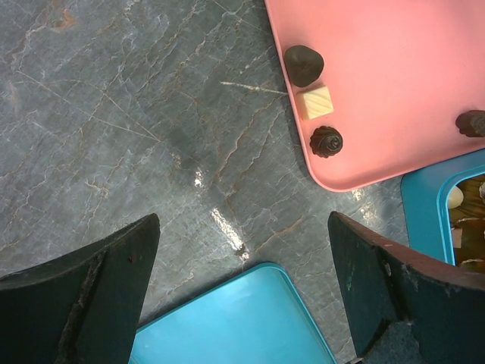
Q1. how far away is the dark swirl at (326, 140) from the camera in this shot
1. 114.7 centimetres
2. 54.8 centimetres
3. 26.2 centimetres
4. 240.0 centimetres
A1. 3.

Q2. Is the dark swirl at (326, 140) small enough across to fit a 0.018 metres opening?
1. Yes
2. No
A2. 2.

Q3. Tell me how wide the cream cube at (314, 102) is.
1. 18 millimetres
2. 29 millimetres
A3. 2.

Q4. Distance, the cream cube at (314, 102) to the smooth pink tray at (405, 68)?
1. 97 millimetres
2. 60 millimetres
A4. 1.

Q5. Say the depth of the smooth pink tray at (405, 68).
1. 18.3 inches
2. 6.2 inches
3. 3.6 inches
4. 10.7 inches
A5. 4.

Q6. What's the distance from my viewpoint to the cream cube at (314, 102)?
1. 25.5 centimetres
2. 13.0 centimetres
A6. 1.

